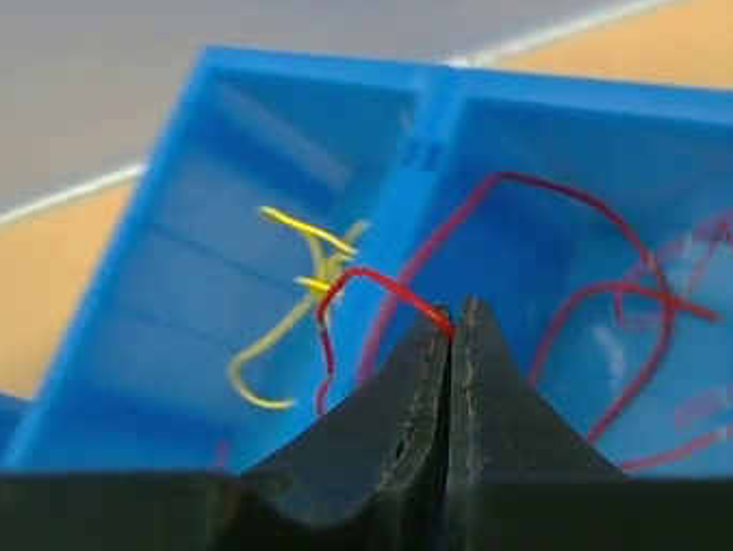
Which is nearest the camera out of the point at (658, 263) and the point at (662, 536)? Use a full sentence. Comparing how far the point at (658, 263) and the point at (662, 536) are from the camera, the nearer is the point at (662, 536).
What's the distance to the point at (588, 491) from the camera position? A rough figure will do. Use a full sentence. In camera coordinates, the point at (588, 491) has a depth of 33 millimetres.
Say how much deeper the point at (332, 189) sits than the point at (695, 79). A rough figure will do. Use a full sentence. The point at (332, 189) sits deeper in the scene than the point at (695, 79), by 89 millimetres.
